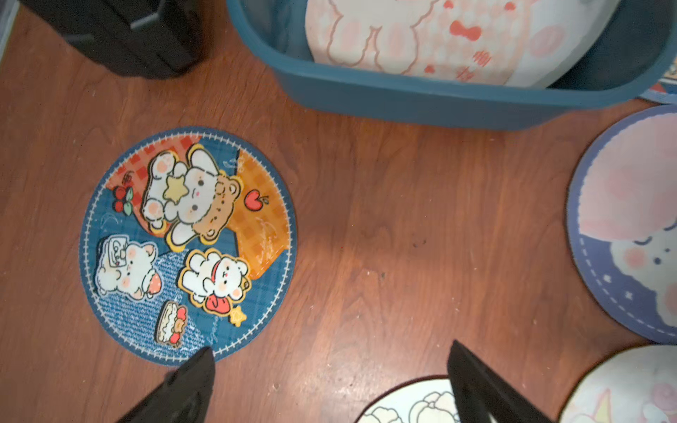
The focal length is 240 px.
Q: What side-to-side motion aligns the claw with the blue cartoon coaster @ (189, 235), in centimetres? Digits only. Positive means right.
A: -12.1
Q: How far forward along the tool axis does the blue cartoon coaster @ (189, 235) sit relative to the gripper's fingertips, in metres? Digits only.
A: 0.108
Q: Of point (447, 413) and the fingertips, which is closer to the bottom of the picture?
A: point (447, 413)
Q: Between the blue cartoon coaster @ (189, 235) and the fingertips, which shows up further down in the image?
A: the fingertips
